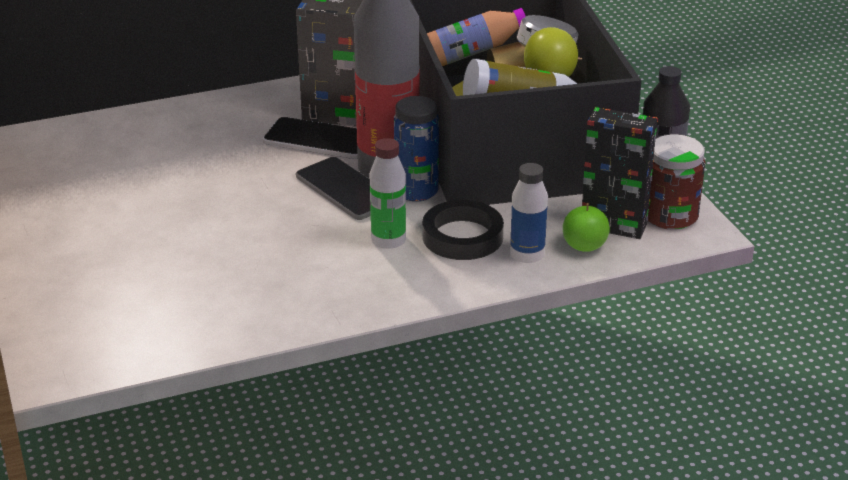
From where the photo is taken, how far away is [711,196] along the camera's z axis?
3340 mm

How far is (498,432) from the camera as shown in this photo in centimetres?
268.7

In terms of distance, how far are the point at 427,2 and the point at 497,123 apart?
372 millimetres

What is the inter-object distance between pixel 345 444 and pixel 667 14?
1936 millimetres

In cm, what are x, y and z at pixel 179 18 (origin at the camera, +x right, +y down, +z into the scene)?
(-40.0, -36.3, 243.5)

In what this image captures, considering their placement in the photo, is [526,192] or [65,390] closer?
[65,390]

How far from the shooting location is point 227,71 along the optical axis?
251.8 centimetres

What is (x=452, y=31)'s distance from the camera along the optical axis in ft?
7.21

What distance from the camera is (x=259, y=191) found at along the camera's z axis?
2.07m

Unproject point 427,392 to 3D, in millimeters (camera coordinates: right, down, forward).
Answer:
(7, 285, 2779)

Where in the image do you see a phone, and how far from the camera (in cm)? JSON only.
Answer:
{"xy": [313, 137], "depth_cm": 217.6}

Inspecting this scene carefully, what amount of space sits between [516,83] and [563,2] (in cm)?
33.4

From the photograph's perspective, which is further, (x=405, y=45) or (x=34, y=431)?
(x=34, y=431)

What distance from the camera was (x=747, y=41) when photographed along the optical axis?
13.042ft

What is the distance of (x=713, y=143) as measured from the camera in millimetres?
3533

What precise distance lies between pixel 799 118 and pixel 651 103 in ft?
5.67

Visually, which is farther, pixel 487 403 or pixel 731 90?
pixel 731 90

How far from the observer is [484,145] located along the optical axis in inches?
78.17
